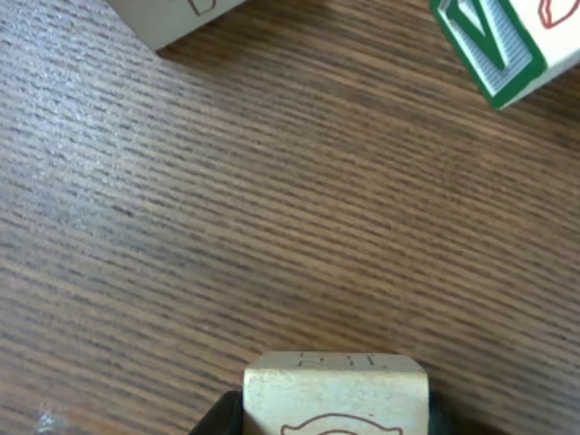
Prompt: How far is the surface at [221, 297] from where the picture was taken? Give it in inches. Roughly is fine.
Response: 4 in.

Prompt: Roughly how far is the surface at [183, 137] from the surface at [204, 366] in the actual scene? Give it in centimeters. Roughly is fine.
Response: It comes to 5 cm.

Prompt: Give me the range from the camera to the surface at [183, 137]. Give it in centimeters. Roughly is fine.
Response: Estimated at 12 cm.

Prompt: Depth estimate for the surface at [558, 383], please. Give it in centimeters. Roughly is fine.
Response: Estimated at 11 cm.

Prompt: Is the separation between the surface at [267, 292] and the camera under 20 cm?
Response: yep

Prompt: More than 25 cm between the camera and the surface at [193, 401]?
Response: nope

